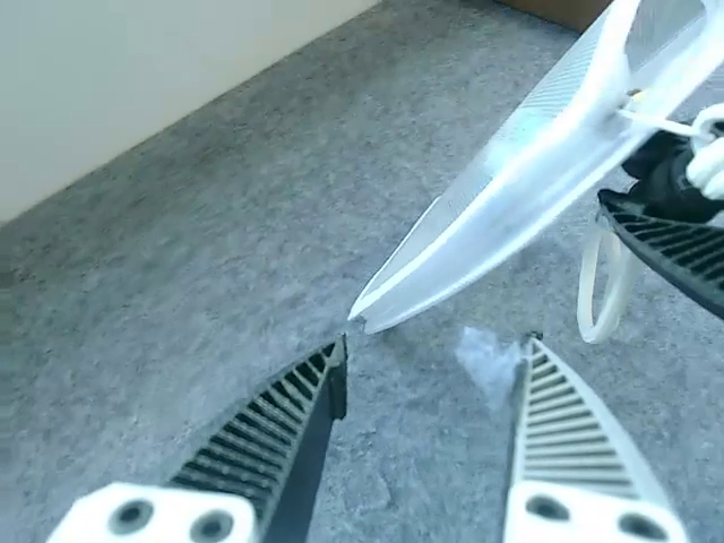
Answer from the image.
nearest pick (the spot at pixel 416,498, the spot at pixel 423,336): The spot at pixel 416,498
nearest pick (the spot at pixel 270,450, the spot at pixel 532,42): The spot at pixel 270,450
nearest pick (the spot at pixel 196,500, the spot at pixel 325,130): The spot at pixel 196,500
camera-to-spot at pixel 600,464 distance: 81 millimetres
